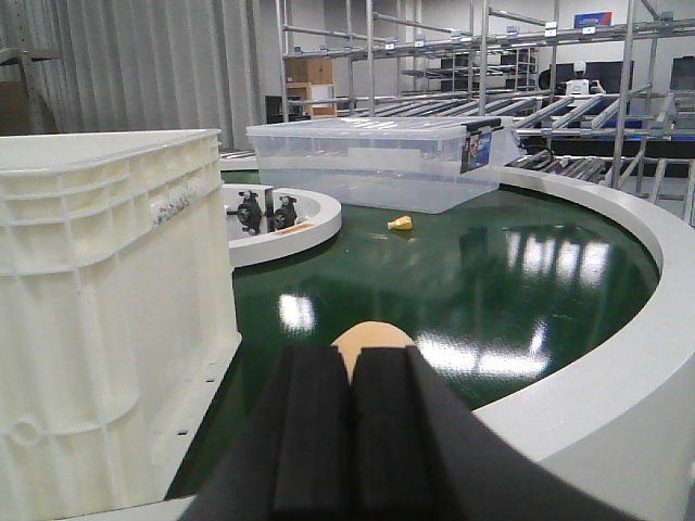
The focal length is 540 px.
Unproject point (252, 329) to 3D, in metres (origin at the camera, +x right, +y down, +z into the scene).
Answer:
(-0.108, 0.097, 0.605)

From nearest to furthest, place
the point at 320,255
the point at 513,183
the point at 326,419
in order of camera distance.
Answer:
1. the point at 326,419
2. the point at 320,255
3. the point at 513,183

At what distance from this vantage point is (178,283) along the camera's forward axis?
444 millimetres

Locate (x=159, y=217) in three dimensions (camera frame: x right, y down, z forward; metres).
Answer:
(-0.133, -0.018, 0.379)

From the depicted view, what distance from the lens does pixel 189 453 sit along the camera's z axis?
1.269 feet

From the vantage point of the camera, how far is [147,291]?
37.1 cm

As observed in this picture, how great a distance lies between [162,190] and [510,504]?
363mm

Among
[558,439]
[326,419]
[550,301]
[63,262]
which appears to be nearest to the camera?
[326,419]

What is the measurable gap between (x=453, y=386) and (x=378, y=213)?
80.2cm

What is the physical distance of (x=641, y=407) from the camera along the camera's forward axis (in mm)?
357

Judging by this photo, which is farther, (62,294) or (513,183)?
(513,183)

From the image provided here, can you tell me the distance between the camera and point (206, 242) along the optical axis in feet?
1.67

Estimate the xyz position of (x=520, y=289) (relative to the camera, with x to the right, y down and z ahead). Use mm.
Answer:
(229, 62, 717)

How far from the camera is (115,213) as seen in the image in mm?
308

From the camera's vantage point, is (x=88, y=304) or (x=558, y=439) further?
(x=558, y=439)

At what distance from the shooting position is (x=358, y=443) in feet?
0.28

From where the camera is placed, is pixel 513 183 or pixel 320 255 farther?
pixel 513 183

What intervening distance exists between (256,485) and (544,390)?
0.34 meters

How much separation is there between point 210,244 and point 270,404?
436 mm

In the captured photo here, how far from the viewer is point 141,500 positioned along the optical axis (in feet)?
1.06

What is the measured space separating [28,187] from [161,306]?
16.2 centimetres

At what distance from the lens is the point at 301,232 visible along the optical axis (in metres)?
0.94

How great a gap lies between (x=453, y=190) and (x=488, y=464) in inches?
48.78
